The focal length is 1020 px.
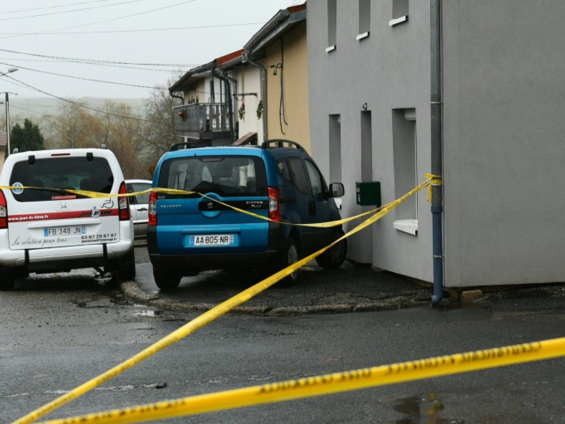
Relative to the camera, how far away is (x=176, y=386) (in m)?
7.21

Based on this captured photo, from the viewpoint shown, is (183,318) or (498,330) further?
(183,318)

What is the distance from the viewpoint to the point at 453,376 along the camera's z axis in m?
7.11

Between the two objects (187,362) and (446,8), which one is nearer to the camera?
(187,362)

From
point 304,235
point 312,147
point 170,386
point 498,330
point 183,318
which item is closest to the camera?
point 170,386

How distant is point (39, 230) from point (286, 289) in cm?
348

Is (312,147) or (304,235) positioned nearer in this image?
(304,235)

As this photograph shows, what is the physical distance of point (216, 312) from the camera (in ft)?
18.7

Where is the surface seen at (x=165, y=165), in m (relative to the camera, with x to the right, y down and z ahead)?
(-1.42, -0.56, 12.46)

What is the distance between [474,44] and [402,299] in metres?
2.86

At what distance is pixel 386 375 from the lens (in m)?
3.96

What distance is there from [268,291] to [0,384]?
508 centimetres

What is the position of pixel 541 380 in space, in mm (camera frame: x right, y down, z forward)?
(1751, 1140, 6897)

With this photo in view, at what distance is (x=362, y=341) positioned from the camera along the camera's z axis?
882cm

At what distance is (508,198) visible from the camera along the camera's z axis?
11273 millimetres

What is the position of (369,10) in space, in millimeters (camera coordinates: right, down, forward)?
(1309, -3037, 15465)

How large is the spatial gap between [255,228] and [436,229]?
7.87 ft

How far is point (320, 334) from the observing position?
9.27 metres

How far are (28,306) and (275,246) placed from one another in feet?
9.88

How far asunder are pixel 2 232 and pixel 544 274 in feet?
22.6

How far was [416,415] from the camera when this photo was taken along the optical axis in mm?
6102

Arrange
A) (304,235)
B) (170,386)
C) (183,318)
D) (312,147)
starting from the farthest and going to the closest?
(312,147) > (304,235) > (183,318) > (170,386)

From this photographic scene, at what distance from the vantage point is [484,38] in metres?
11.1
